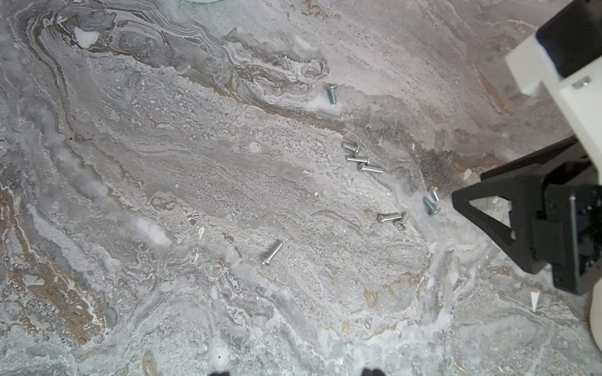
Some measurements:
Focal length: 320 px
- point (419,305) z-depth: 29.2 centimeters
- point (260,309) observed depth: 27.0 centimeters
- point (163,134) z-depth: 28.6 centimeters
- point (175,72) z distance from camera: 29.9 centimeters
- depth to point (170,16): 30.9 centimeters
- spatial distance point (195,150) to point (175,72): 7.2 centimeters
